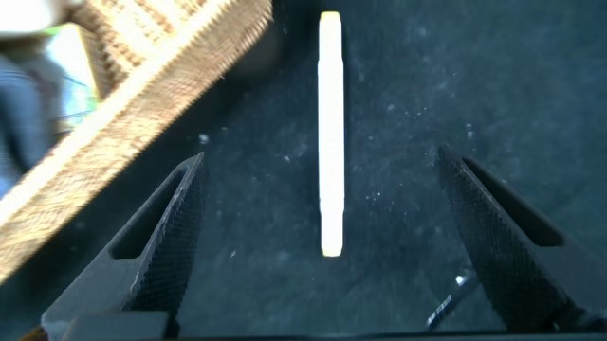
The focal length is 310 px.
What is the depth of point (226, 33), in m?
0.166
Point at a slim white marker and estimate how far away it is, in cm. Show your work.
Pixel: (332, 179)
Opposite edges: (319, 134), (343, 134)
Apparent size = 343 - 319 = 24 px
Real size: about 1.6 cm
Distance from the camera = focal length * real size / apparent size = 310 * 1.6 / 24 = 20.7 cm
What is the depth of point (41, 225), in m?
0.184
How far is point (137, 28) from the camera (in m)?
0.189
